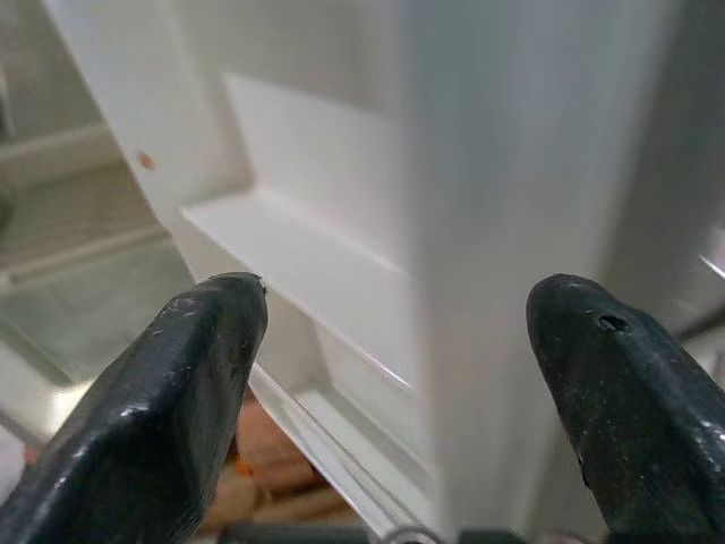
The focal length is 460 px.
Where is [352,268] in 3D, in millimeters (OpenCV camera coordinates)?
(-10, -4, 339)

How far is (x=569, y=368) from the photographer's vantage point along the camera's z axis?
8.6cm

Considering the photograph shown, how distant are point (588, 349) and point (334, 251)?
288 millimetres

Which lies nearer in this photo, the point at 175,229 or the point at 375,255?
the point at 375,255

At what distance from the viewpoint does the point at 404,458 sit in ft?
1.710

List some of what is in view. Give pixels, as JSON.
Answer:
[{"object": "door shelf", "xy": [295, 266]}]

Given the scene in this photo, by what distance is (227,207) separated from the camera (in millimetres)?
432

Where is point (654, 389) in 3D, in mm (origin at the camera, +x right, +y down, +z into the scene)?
(40, 16, 64)

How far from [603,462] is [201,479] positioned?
0.064 m

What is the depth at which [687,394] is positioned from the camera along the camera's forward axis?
6.1 centimetres

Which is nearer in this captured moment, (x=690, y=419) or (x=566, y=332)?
(x=690, y=419)

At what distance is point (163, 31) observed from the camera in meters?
0.350

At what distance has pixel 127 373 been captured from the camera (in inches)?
2.43

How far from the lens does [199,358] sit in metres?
0.067

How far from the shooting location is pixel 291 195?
0.404 metres

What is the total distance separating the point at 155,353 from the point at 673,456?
71 mm

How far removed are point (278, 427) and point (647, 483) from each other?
0.721m

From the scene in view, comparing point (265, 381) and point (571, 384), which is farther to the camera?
point (265, 381)
